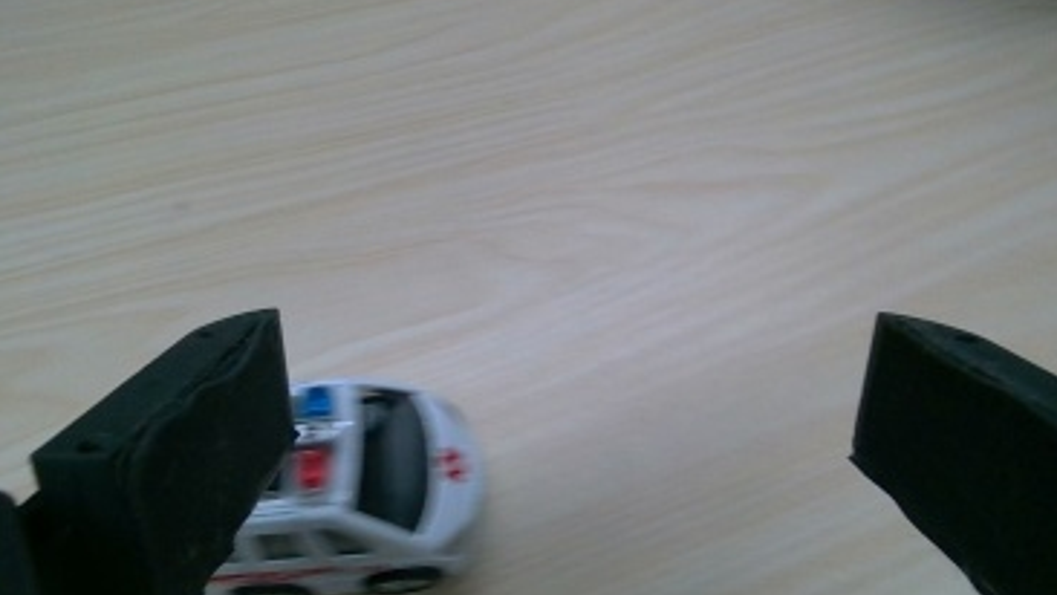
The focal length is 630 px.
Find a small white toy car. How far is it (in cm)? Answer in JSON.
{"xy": [356, 527], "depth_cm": 11.7}
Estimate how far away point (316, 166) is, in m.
0.222
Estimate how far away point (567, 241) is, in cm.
20.2
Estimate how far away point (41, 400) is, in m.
0.170
